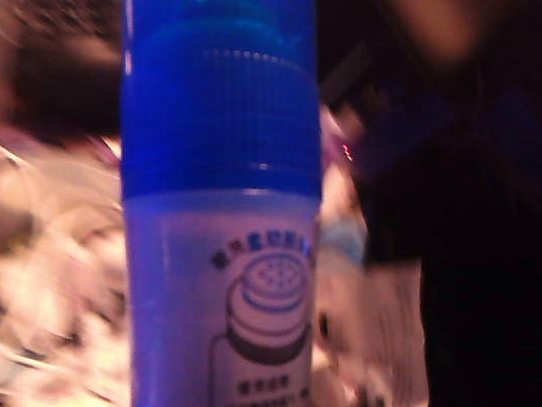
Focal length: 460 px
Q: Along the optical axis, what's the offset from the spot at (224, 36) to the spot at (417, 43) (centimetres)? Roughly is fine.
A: 35cm
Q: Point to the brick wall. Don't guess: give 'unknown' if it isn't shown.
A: unknown
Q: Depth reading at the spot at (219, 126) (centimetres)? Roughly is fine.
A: 7cm
